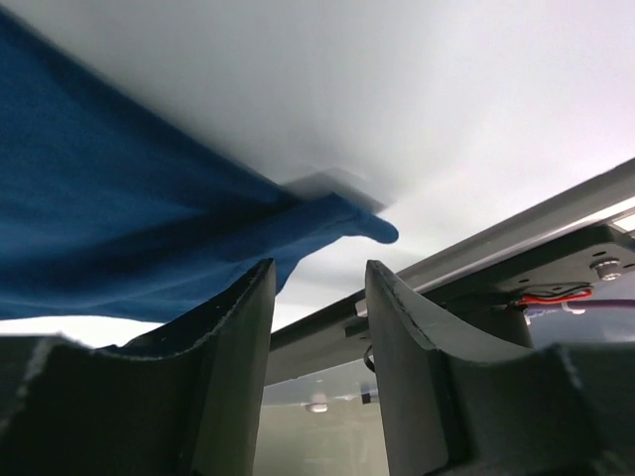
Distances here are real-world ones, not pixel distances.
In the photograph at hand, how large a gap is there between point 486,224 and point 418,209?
40mm

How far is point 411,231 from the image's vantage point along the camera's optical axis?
7.15 inches

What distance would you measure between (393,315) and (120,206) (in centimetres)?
10.1

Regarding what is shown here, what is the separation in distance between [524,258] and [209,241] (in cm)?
16.1

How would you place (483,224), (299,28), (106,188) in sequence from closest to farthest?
(299,28)
(106,188)
(483,224)

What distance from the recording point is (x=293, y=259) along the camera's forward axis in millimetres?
185

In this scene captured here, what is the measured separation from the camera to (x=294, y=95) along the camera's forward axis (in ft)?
0.363

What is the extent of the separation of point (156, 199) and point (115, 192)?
1.3 centimetres

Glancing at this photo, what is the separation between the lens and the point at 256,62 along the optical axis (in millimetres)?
101

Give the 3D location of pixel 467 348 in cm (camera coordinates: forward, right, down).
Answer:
(7.1, 2.9, 2.2)

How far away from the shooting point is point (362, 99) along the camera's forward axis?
113 mm

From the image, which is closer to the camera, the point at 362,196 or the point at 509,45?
the point at 509,45

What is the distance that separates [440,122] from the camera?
123 millimetres

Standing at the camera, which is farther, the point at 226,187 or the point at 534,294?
the point at 534,294

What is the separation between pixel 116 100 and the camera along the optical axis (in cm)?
10.5

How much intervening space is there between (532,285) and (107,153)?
21.9 centimetres

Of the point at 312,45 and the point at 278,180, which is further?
the point at 278,180

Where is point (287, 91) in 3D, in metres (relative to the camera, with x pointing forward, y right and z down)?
(0.109, -0.007, -0.040)

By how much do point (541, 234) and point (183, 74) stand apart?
174 mm

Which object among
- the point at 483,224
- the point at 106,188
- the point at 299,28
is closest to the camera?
the point at 299,28

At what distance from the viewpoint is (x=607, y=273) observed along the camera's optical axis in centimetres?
19.9

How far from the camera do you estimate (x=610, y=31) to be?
0.100 m

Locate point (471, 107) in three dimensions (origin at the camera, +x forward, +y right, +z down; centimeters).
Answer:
(11.9, 4.9, -3.9)
